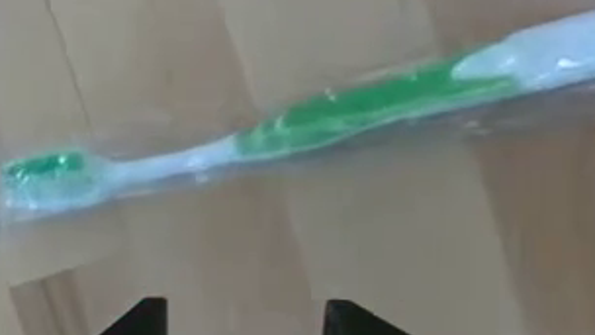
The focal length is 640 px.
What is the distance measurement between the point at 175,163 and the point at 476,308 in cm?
7.9

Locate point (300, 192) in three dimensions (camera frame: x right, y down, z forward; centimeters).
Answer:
(0.0, 0.6, 15.7)

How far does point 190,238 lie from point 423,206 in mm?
58

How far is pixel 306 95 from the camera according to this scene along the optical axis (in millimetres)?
154

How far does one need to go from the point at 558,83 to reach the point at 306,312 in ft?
0.25

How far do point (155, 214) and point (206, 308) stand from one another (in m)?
0.03

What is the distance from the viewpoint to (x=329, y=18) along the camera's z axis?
152 millimetres

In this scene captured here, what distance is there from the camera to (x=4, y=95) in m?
0.17

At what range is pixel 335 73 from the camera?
153mm

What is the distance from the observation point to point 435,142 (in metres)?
0.15

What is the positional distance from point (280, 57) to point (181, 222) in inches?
1.91

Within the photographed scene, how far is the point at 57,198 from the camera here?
16.7cm

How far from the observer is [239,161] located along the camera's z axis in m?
0.16

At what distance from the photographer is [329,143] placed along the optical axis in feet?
0.49

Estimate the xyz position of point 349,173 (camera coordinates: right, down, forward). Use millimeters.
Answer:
(11, 2, 154)

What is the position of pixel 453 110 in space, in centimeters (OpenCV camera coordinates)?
(3.2, -1.2, 14.5)

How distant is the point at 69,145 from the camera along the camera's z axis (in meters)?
0.17

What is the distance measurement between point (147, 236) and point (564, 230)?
9.8cm
